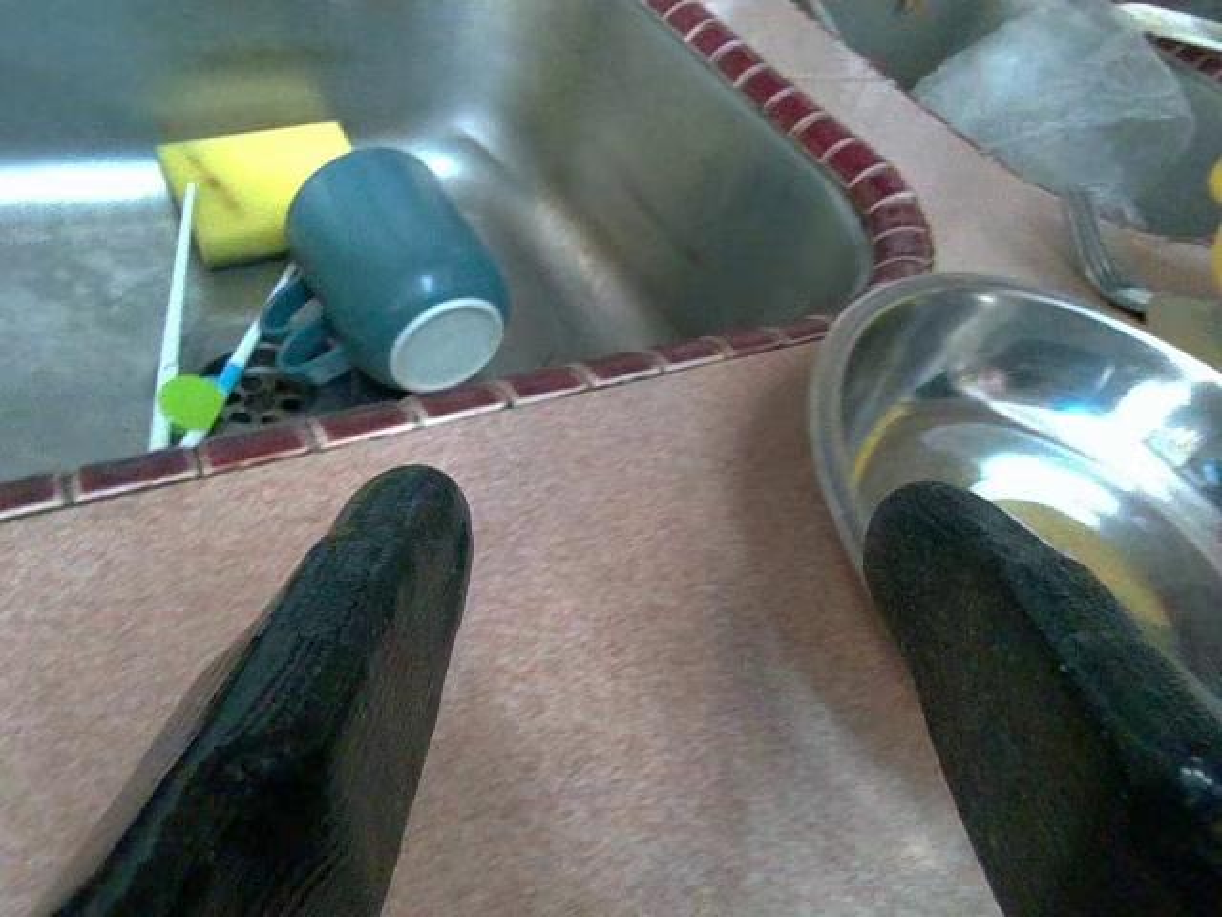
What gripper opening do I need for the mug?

9.3 centimetres.

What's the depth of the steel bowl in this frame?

18.9 centimetres.

